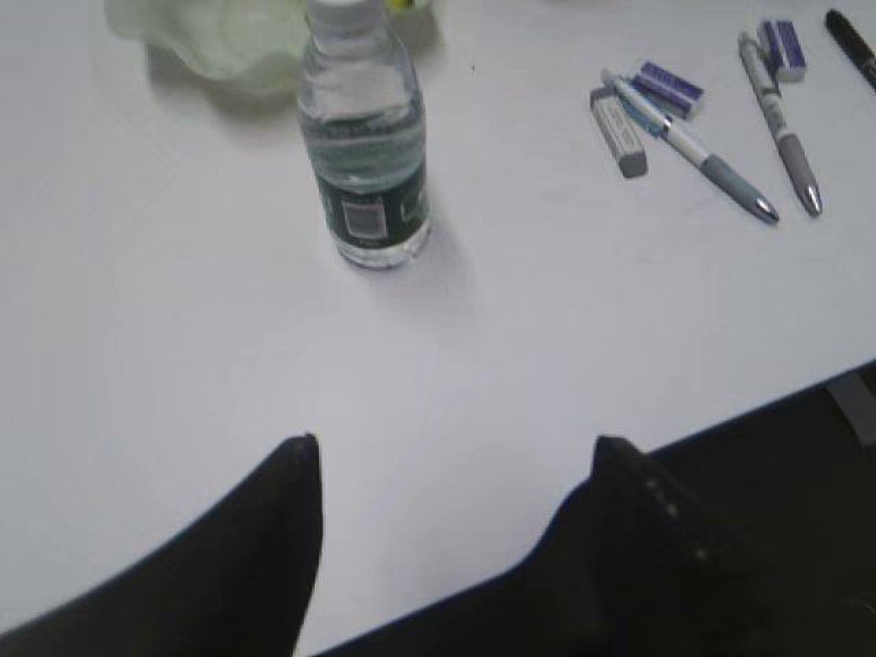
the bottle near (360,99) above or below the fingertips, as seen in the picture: Above.
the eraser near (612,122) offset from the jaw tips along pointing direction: 13.9 inches.
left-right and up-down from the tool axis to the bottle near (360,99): Left by 1.4 inches, then up by 2.1 inches.
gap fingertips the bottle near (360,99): 7.6 inches.
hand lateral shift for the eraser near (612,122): Right by 4.2 inches.
